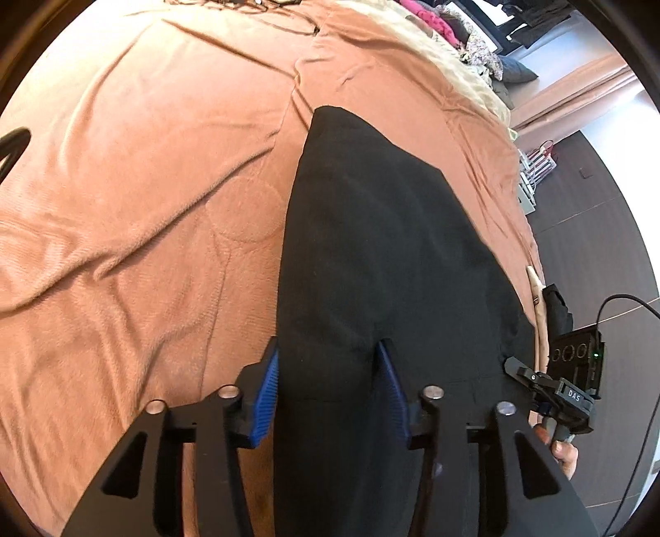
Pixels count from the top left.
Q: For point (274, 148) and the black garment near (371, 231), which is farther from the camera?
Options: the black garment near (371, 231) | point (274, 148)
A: point (274, 148)
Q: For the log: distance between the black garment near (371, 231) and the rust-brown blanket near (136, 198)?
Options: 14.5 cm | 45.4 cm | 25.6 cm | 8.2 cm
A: 14.5 cm
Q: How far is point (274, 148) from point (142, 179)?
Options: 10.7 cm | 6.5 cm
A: 10.7 cm
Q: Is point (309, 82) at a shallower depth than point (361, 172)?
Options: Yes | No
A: No
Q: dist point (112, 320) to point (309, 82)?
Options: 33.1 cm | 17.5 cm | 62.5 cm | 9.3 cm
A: 33.1 cm
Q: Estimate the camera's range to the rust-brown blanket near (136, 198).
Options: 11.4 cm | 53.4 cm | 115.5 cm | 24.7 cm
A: 11.4 cm
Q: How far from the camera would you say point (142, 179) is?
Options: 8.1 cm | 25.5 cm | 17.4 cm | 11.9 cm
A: 11.9 cm
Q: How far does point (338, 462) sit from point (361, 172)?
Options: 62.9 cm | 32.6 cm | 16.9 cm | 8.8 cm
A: 16.9 cm
